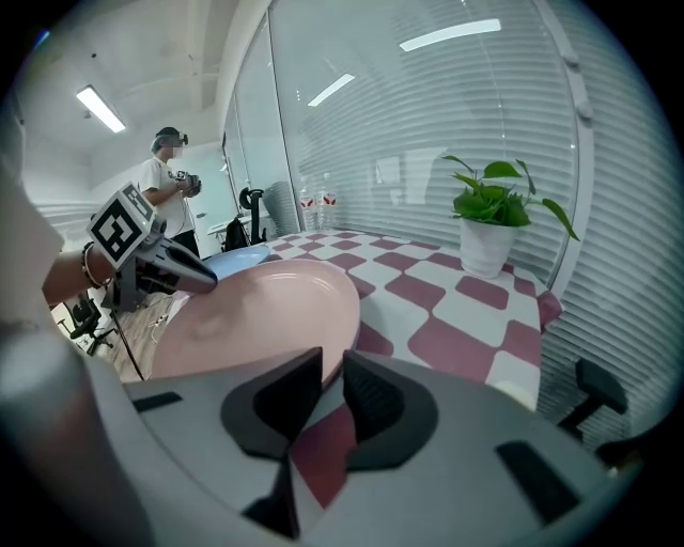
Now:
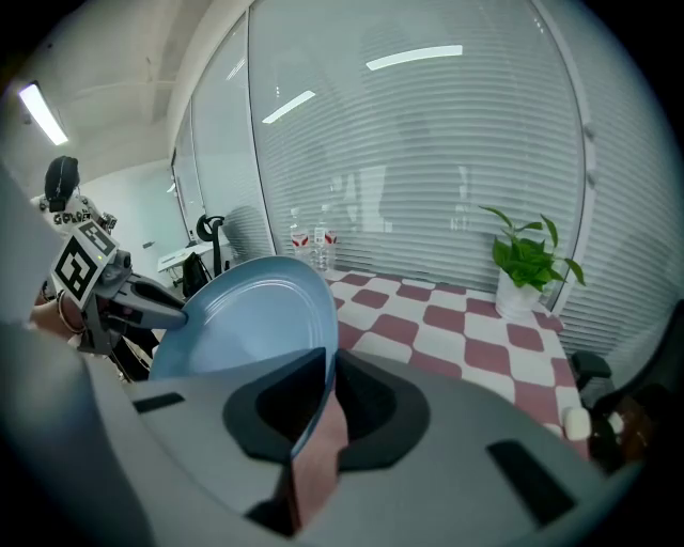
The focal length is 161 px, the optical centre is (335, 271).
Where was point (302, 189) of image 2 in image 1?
[316, 163]
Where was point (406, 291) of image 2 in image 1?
[381, 244]
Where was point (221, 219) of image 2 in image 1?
[261, 192]
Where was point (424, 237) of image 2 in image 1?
[405, 197]
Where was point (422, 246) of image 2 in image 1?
[404, 205]
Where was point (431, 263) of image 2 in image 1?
[412, 222]
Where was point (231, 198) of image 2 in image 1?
[270, 174]
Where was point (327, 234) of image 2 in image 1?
[325, 196]
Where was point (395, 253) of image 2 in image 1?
[383, 214]
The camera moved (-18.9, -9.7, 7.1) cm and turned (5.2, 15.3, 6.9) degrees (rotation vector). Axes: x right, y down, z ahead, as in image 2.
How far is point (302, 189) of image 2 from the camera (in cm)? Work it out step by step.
Same point in image 1: (316, 163)
Lens distortion: too large to triangulate
Estimated depth: about 56.1 cm
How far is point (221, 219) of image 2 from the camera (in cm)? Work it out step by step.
Same point in image 1: (261, 192)
Lens distortion: too large to triangulate
Estimated depth: about 97.1 cm
